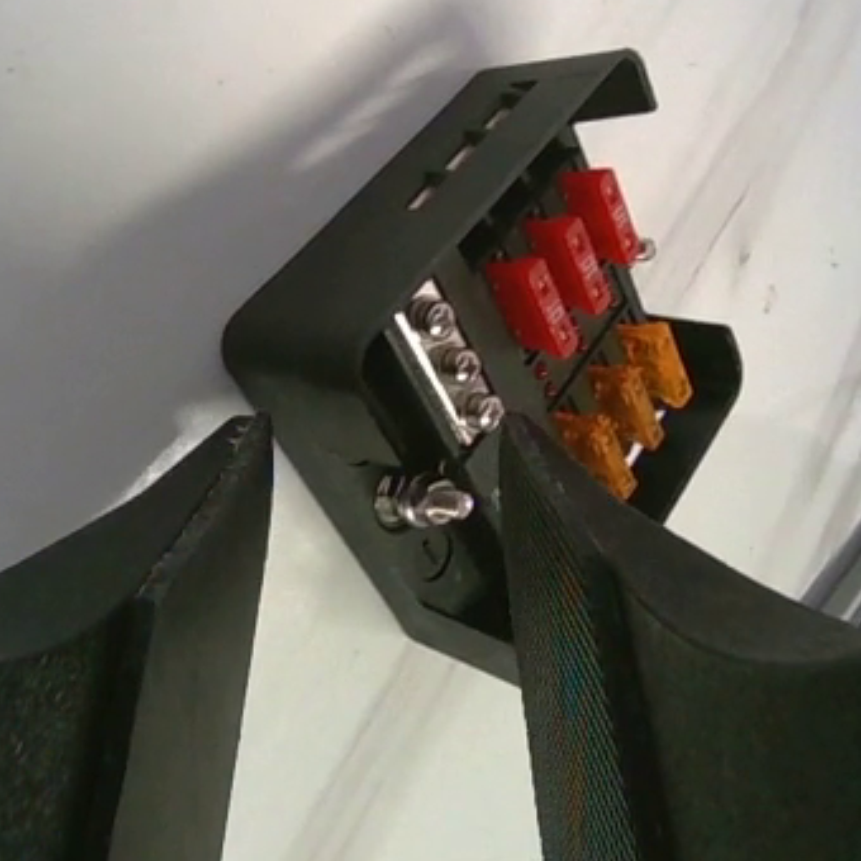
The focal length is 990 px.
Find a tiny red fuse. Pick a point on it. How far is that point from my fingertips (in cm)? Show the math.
Where the fingertips would meet: pixel (344, 427), depth: about 15.0 cm
Tiny red fuse: pixel (591, 191), depth: about 17.6 cm
Forward = object depth - fingertip depth = 17.6 - 15.0 = 2.6 cm
Right of the fingertips: about 4.3 cm
Down from the fingertips: about -3.9 cm
Straight-line distance = sqrt(forward^2 + right^2 + down^2) = sqrt(2.6^2 + 4.3^2 + (-3.9)^2) = 6.4 cm
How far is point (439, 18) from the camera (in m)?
0.190
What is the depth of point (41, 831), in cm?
6.3
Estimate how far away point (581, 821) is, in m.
0.088
